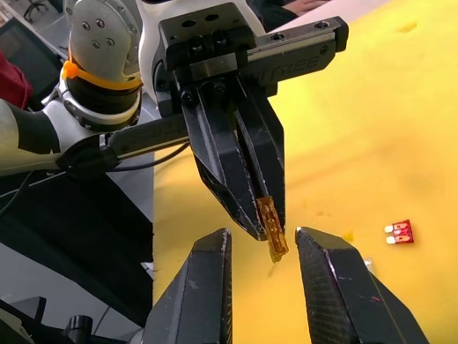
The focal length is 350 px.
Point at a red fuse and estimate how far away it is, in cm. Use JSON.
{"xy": [401, 229], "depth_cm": 25.5}
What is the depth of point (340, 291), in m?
0.067
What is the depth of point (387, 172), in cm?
29.4
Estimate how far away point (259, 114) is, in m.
0.131
